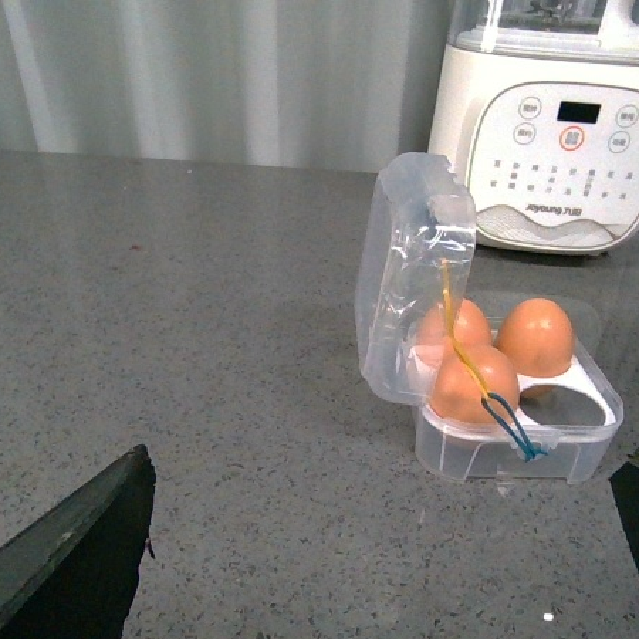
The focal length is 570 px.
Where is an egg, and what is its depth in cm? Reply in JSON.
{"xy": [537, 340], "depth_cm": 29.6}
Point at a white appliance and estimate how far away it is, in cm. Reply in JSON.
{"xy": [563, 93], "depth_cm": 43.4}
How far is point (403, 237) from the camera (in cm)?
22.2
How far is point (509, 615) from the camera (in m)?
0.219
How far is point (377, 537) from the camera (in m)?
0.246
